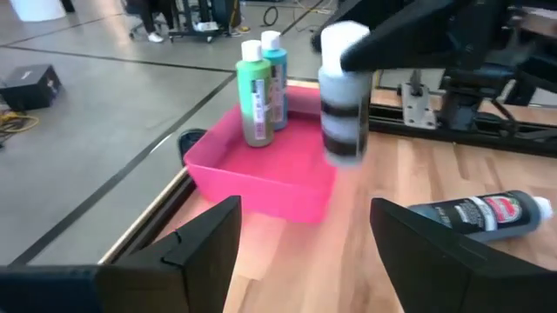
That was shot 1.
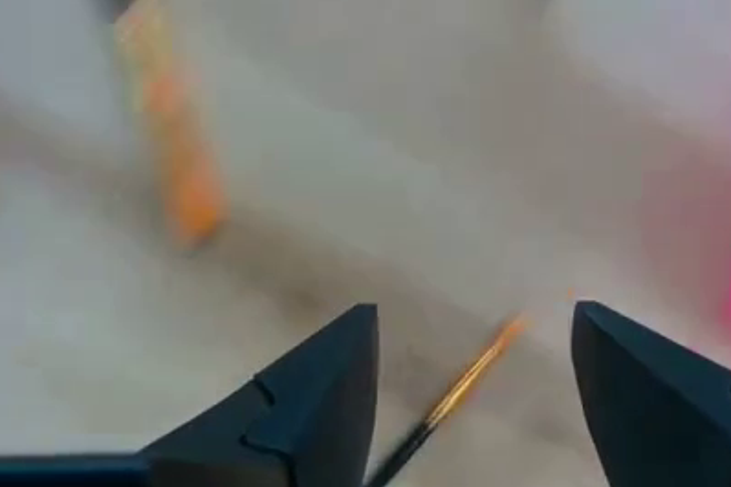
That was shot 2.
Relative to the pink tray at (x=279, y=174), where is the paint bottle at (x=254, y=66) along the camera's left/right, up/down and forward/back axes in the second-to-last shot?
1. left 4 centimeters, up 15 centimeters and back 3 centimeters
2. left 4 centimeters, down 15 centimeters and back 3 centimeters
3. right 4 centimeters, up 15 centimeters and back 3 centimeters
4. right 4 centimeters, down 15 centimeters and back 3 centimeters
1
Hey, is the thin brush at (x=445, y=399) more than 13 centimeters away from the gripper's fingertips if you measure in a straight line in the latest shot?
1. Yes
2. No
2
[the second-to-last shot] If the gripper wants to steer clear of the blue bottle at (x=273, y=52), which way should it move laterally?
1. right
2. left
1
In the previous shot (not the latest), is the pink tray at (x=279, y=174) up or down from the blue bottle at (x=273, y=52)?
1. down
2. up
1
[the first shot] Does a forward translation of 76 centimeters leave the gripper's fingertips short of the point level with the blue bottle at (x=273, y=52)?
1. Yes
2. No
2
